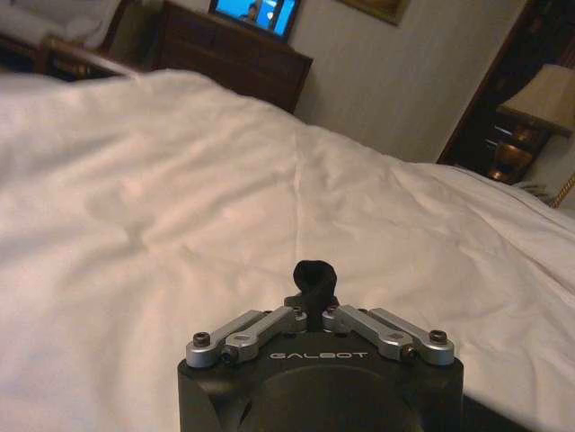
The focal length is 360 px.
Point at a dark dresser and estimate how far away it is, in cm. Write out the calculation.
Position in the image: (258, 67)
Edge pixels: (159, 33), (303, 80)
Size in pixels = sqrt((303 - 159)^2 + (80 - 33)^2) = 151 px
Physical size ≈ 110.4 cm
Depth = focal length * physical size / size in pixels = 360 * 110.4 / 151 = 263.2 cm
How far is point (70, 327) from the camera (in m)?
0.23
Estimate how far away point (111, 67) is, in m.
1.36
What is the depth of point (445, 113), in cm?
334.0
